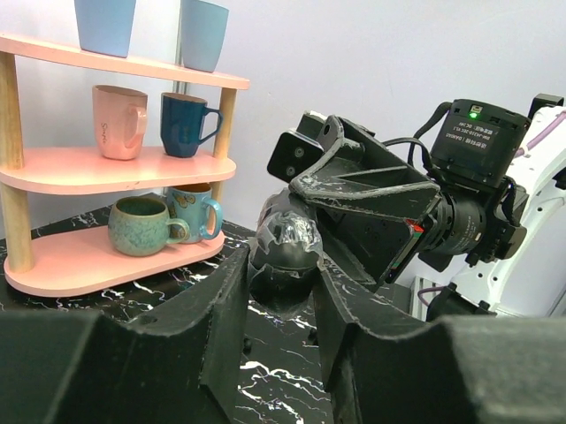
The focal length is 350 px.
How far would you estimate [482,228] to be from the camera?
275 millimetres

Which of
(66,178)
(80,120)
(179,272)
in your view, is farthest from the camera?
(80,120)

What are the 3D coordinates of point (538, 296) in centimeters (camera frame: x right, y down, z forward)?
(57.1, 18.3, 76.7)

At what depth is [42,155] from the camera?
20.96 inches

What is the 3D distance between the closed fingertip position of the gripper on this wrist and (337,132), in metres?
0.106

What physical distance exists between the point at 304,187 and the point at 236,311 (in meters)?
0.057

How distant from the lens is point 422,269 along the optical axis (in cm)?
85.2

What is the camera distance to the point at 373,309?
0.278 ft

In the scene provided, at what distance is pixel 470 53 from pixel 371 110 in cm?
21.6

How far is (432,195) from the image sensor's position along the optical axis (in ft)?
0.583

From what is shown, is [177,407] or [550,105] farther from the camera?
[550,105]

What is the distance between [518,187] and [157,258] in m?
0.565

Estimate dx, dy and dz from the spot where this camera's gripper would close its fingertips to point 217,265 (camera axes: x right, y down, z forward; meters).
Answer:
(-0.137, 0.084, 0.564)

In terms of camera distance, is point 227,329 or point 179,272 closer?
point 227,329

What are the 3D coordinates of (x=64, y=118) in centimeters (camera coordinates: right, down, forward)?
(-43.4, -19.1, 67.3)

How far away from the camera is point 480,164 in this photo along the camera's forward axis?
0.807ft

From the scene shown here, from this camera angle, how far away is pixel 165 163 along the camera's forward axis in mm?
626

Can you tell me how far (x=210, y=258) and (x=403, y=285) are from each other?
0.486 m

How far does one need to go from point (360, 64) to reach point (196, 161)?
1.357 ft

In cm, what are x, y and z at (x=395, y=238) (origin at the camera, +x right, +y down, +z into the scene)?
(6.4, 1.4, 19.7)

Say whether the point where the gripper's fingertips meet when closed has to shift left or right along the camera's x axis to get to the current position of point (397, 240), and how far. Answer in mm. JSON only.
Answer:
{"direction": "right", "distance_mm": 66}

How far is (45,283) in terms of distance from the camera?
514mm

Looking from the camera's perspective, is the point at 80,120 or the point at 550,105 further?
the point at 80,120

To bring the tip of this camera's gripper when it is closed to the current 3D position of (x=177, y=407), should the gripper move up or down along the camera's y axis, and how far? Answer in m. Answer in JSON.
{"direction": "down", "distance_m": 0.017}

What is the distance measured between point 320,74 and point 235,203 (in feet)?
1.326

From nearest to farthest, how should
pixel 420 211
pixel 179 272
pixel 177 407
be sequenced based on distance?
pixel 177 407
pixel 420 211
pixel 179 272

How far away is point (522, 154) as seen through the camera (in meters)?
0.360
